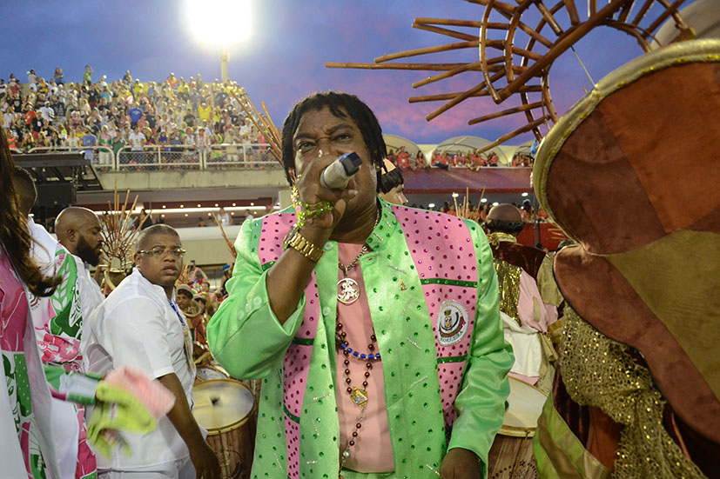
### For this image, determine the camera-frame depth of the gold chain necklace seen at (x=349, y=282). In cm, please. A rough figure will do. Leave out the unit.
113

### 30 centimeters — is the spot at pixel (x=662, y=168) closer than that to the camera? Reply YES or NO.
NO.

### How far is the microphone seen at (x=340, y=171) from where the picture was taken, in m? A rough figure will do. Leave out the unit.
0.94

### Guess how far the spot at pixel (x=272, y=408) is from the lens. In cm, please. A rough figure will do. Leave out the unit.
115

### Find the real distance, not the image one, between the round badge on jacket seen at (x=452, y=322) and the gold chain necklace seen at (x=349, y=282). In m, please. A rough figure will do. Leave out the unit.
0.19

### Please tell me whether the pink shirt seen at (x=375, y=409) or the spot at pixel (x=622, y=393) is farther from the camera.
pink shirt seen at (x=375, y=409)

